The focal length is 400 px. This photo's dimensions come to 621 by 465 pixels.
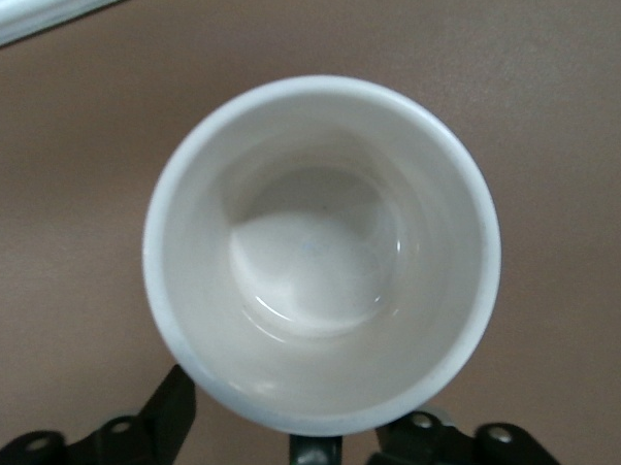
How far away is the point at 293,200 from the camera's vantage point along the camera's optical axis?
0.580 feet

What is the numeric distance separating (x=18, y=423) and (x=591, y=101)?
31.7 cm

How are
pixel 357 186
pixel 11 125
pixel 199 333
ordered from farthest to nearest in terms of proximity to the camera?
1. pixel 11 125
2. pixel 357 186
3. pixel 199 333

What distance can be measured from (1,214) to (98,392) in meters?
0.100

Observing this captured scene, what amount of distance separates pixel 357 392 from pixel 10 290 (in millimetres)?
180

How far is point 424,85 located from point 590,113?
0.079m

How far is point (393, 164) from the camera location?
145 millimetres

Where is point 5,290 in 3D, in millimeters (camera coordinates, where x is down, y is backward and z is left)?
(29, -195, 151)

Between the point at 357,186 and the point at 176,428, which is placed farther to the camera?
the point at 357,186

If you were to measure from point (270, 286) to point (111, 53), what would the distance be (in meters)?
0.140

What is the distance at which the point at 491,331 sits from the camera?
0.610ft

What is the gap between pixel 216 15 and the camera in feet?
0.634

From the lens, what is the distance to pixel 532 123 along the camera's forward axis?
0.187m

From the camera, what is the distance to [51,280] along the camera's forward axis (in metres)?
0.194

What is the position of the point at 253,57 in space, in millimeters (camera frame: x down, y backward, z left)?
(-85, -192, 28)

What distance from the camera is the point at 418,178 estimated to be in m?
0.135

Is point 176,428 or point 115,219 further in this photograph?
point 115,219

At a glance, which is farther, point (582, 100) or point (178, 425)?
point (582, 100)

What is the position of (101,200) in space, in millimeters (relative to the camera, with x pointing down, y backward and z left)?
(-16, -194, 102)

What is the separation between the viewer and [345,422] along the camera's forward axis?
0.106m

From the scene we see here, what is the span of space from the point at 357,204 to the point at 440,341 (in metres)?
0.077

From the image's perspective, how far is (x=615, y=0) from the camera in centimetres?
18.8

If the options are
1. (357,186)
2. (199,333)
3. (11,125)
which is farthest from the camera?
(11,125)
